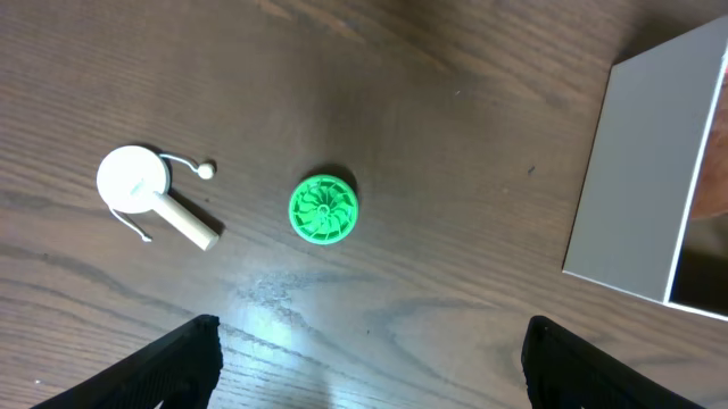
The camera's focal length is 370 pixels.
(1) In the real world, how wide is the green round toy?
Solution: 5.1 centimeters.
(2) At what distance from the camera does the wooden handle at (167, 208) appear?
Solution: 27.4 centimeters.
